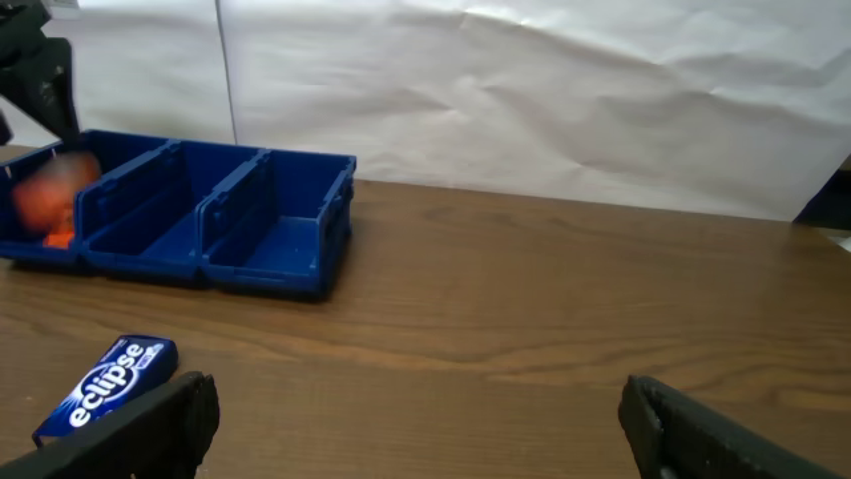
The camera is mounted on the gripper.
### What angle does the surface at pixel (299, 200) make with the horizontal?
86°.

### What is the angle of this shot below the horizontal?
30°.

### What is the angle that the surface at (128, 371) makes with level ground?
3°.

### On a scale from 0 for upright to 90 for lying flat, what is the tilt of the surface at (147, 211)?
3°.

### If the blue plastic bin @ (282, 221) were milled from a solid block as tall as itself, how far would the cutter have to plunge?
0.079 m.

